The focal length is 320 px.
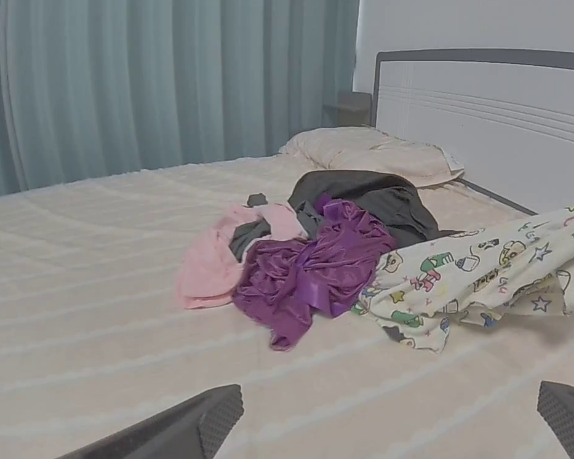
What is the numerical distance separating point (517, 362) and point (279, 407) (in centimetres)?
31.3

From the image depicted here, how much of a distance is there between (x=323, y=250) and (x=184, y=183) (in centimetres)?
71.9

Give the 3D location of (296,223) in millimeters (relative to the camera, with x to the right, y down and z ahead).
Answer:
(16, -11, 562)

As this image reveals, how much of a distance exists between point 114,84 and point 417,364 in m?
1.626

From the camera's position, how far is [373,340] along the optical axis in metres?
0.416

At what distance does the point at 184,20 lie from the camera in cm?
134.8

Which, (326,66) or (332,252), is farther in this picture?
(326,66)

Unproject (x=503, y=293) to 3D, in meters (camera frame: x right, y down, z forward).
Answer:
(0.252, 0.078, 0.314)

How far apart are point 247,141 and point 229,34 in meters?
0.528

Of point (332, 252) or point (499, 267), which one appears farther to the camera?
point (332, 252)

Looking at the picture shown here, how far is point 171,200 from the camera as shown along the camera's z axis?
0.958m

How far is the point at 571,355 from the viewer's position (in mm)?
309

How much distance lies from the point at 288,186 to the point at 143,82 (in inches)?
37.96

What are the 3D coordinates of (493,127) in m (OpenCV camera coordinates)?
(0.583, -0.311, 0.770)

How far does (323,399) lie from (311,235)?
28.6cm

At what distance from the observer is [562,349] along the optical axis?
324 mm

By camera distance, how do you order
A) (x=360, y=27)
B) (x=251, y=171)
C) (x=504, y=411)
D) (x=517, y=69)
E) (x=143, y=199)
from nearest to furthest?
(x=504, y=411) < (x=517, y=69) < (x=143, y=199) < (x=251, y=171) < (x=360, y=27)

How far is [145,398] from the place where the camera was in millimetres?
363

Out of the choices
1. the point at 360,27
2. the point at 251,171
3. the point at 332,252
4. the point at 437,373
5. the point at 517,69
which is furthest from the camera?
the point at 360,27

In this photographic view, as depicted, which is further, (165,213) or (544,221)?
(165,213)

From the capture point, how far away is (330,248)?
510mm

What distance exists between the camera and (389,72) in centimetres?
127.0

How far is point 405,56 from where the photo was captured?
1.138 metres
